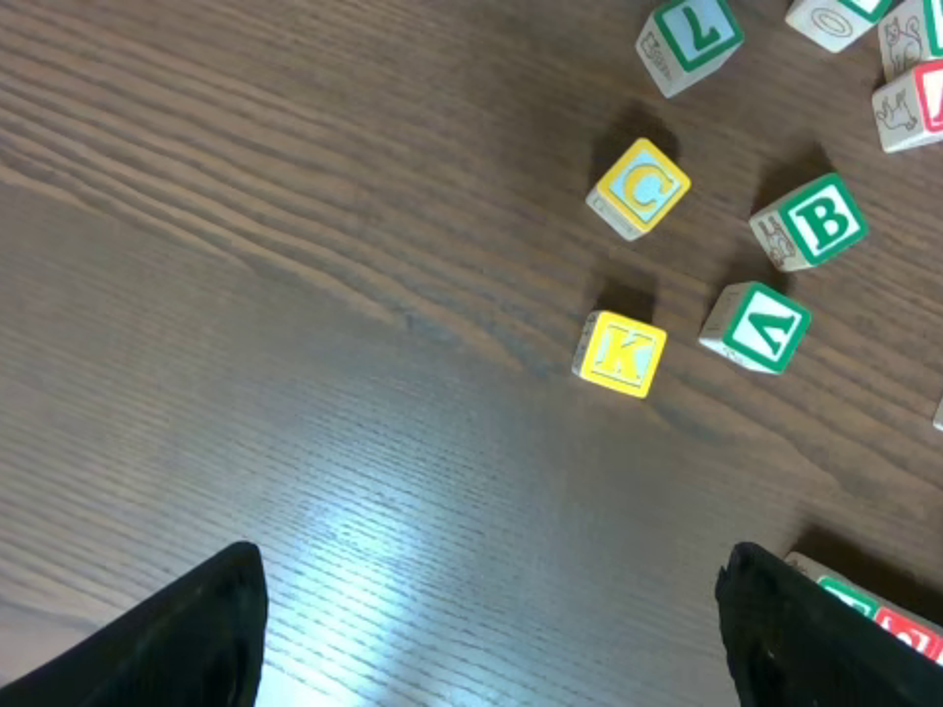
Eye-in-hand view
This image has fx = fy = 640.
Which side of the wooden cube at (755, 325) is its far side from the gripper, left or right, as the camera sees it?
right

If this photo were cropped to just its right half, would most of the block at (621, 342) survive the crop?
yes

